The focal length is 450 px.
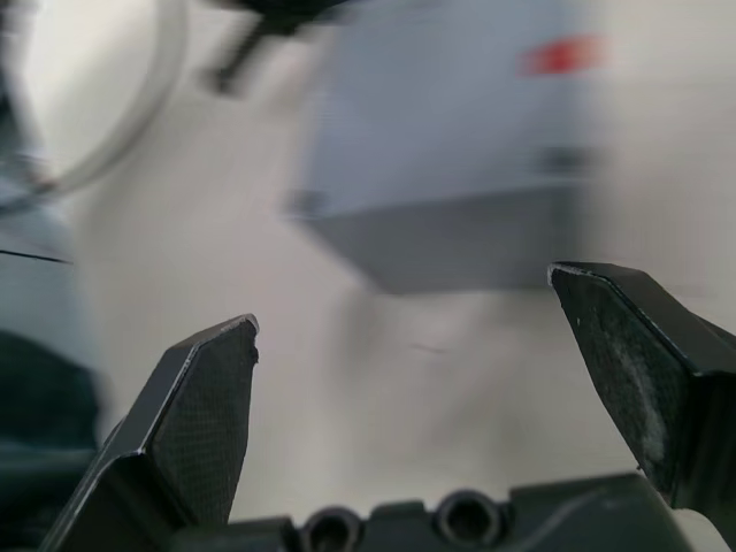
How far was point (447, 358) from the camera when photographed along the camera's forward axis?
0.128 metres

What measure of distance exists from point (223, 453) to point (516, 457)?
2.69 inches

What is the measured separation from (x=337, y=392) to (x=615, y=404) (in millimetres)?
77

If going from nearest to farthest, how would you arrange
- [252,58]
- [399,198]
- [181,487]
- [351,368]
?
[181,487] < [399,198] < [351,368] < [252,58]

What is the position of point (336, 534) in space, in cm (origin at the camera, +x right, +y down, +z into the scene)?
(-0.4, 3.3, 5.7)

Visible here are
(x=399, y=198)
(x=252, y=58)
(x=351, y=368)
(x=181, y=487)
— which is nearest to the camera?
(x=181, y=487)

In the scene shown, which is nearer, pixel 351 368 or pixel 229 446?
pixel 229 446

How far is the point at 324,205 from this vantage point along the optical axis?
0.103 meters

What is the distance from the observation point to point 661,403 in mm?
66

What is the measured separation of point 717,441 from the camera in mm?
61

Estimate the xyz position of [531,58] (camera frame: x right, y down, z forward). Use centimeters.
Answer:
(3.7, -4.9, 10.1)

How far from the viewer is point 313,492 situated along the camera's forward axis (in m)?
0.123

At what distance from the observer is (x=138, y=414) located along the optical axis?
0.065 m

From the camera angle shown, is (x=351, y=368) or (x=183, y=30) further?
(x=183, y=30)

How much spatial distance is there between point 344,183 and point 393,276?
3.3 cm

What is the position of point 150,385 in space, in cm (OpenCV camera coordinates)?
(-3.5, 1.8, 7.1)

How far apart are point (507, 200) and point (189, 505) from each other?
0.248ft

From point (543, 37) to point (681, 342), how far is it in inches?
2.86

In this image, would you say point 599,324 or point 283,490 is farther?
point 283,490

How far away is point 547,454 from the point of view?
0.103 m

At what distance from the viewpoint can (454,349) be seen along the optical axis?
0.129 m

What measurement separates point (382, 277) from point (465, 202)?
4.2 centimetres

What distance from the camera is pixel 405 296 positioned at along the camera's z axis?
141 millimetres
